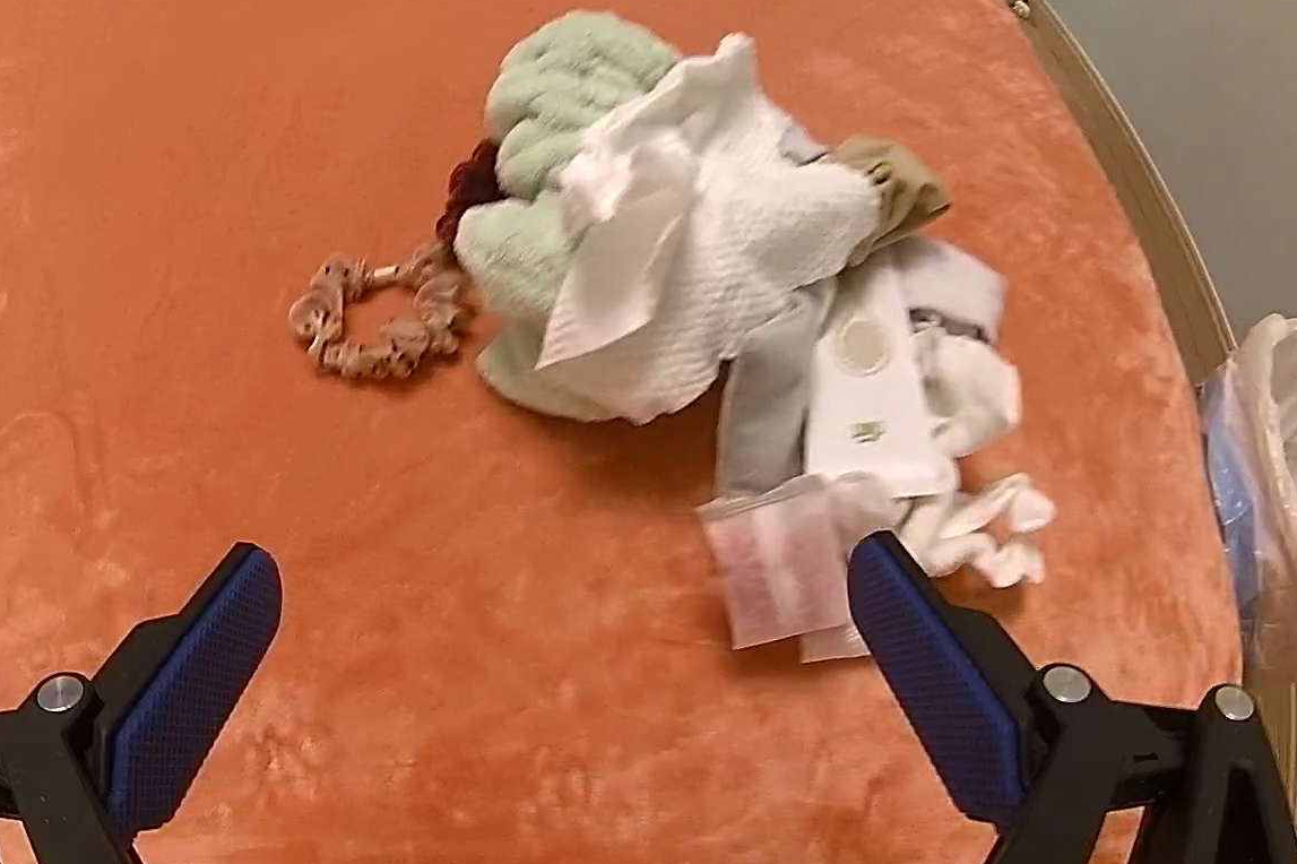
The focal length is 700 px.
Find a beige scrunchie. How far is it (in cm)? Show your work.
Location: (440, 290)
Edges: (290, 329), (465, 302)
Size in pixels = √((465 - 290)² + (329 - 302)²) = 177 px
Physical size ≈ 7.7 cm
Distance = focal length × physical size / size in pixels = 700 × 7.7 / 177 = 30.5 cm
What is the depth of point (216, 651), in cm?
8.8
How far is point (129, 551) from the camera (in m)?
0.232
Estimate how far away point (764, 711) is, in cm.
20.9
